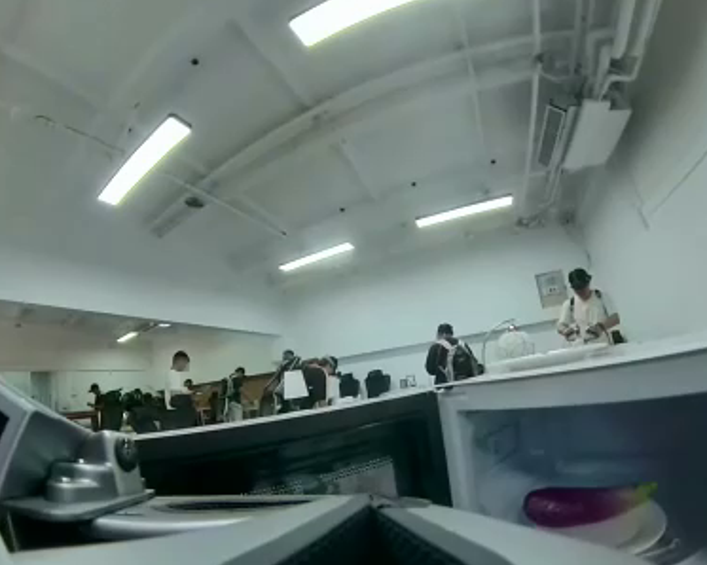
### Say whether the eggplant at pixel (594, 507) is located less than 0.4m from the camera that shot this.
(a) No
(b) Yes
b

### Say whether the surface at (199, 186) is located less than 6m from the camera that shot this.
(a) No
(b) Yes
b

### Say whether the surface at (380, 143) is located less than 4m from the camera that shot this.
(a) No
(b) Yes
b

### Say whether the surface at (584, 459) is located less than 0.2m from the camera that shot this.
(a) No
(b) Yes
a

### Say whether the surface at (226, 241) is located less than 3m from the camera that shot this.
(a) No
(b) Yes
a

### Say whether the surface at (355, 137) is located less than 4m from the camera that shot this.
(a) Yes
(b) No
a

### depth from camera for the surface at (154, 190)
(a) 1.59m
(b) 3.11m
b

